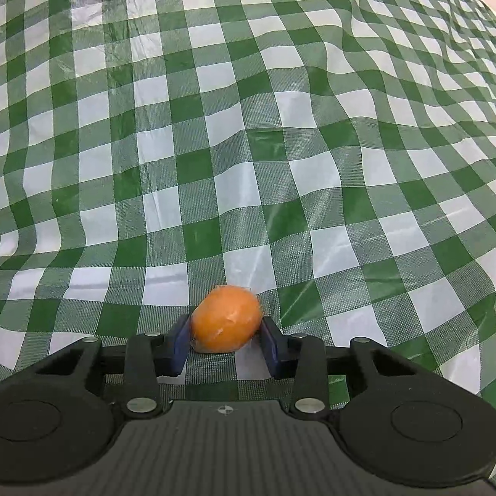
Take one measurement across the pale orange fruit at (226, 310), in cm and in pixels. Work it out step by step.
Real span ≈ 3.3 cm
Edges: (226, 285), (226, 353)
Apparent span = 353 − 285 = 68 px
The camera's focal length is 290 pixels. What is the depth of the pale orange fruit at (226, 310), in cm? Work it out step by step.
Depth = focal length × real span / apparent span = 290 × 3.3 / 68 = 14.1 cm
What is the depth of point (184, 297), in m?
0.188
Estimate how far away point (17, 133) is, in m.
0.219
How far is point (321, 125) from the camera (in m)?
0.210
